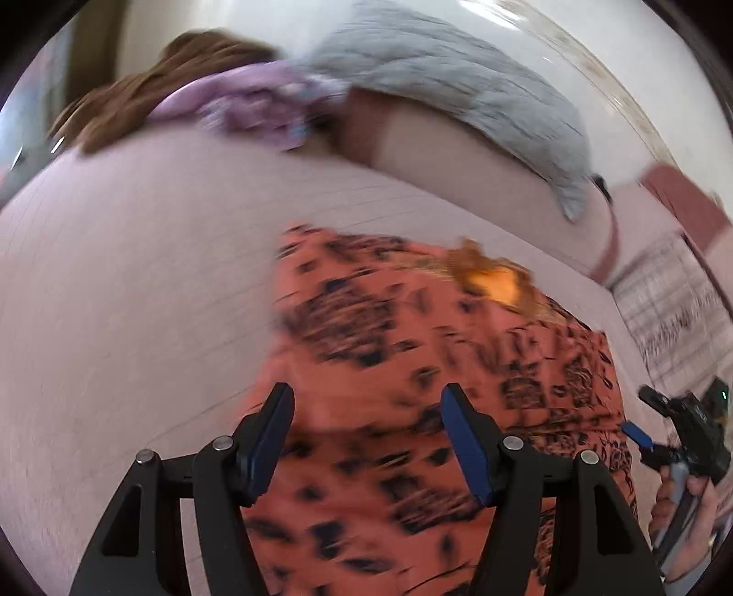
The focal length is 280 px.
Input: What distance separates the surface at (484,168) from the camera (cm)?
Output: Roughly 44.8 centimeters.
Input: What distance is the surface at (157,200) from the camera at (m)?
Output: Roughly 0.225 meters.
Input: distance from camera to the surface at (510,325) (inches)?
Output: Roughly 10.2 inches.
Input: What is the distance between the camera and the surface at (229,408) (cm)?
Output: Roughly 14.9 centimeters.
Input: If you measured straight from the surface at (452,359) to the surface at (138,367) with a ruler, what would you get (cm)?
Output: Roughly 22.5 centimeters.
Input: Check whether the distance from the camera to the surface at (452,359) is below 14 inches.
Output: Yes.
